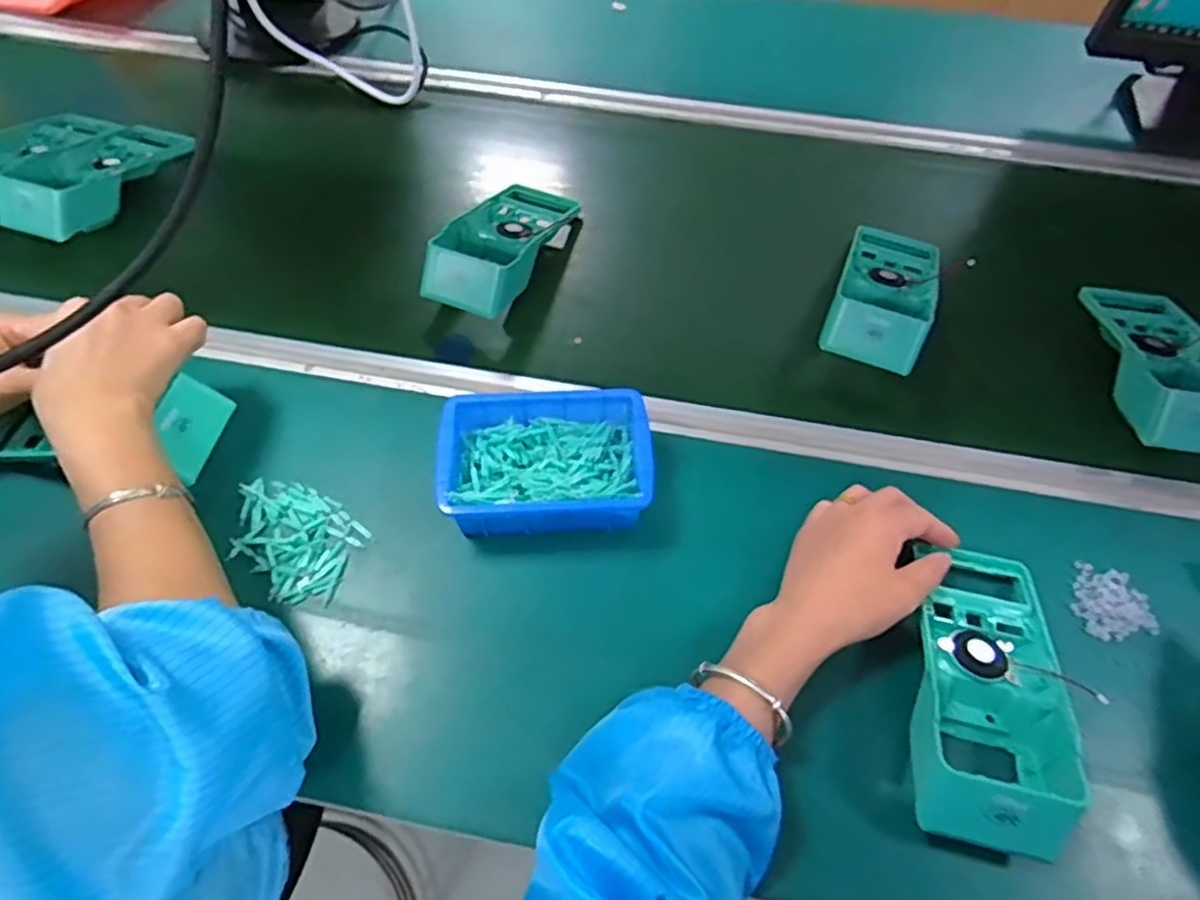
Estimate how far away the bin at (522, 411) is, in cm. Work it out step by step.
Edges: (435, 468), (654, 458)
Physical span ≈ 16.2 cm
Span in the image = sqrt((654 - 435)^2 + (468 - 458)^2) = 219 px
Focal length ≈ 690 px
Depth = focal length * physical span / span in the image = 690 * 16.2 / 219 = 51.0 cm
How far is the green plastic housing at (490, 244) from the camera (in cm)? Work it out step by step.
Edges: (534, 188), (447, 306)
Physical span ≈ 13.9 cm
Span in the image = sqrt((534 - 447)^2 + (306 - 188)^2) = 147 px
Depth = focal length * physical span / span in the image = 690 * 13.9 / 147 = 65.2 cm
